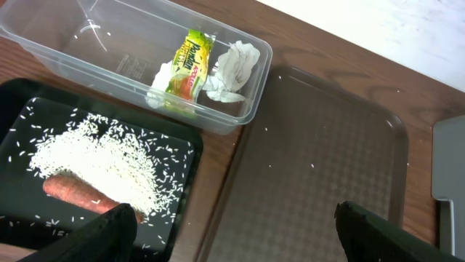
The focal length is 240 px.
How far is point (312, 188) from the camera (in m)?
0.386
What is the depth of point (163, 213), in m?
0.331
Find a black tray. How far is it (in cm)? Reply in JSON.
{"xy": [21, 109], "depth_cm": 33.1}
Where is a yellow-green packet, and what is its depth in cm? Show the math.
Position in the image: (190, 62)
Opposite edges: (173, 59), (208, 70)
Apparent size = sqrt((208 - 173)^2 + (70 - 59)^2) = 37 px
True size ≈ 5.3 cm
Distance = focal length * true size / apparent size = 240 * 5.3 / 37 = 34.4 cm
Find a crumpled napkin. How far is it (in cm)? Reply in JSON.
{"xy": [232, 69], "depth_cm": 35.6}
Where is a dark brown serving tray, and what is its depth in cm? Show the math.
Position in the image: (328, 145)
Opposite edges: (233, 159), (402, 219)
Apparent size = sqrt((402 - 233)^2 + (219 - 159)^2) = 179 px
True size ≈ 30.7 cm
Distance = focal length * true size / apparent size = 240 * 30.7 / 179 = 41.2 cm
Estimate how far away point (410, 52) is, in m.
0.484
